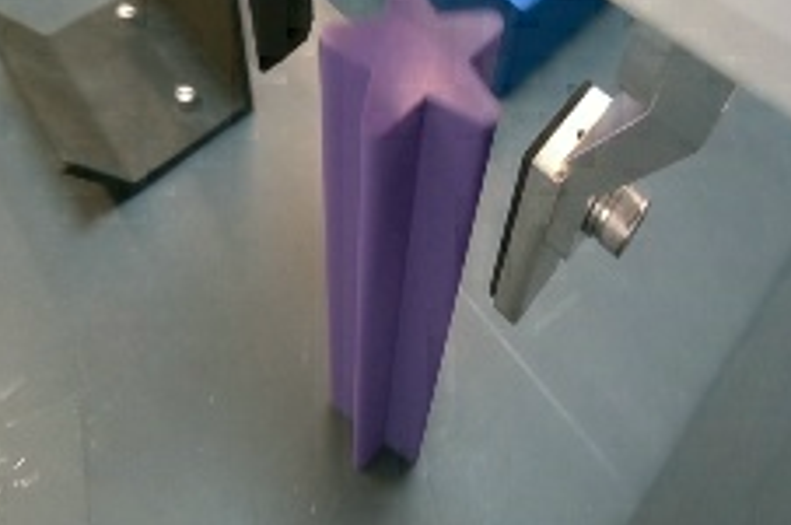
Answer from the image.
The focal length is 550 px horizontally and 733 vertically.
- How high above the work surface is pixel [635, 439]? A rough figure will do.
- It's 0 inches up.
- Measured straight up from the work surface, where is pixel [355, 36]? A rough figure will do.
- Its height is 6 inches.
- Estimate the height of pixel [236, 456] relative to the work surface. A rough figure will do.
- It's 0 inches up.
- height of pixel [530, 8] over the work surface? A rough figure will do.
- Its height is 2 inches.
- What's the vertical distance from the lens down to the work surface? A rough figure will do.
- The camera is at 9 inches.
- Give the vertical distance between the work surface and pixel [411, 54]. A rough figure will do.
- It's 6 inches up.
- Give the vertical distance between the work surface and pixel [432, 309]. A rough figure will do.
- It's 4 inches up.
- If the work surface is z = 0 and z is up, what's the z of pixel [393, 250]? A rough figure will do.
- Its height is 4 inches.
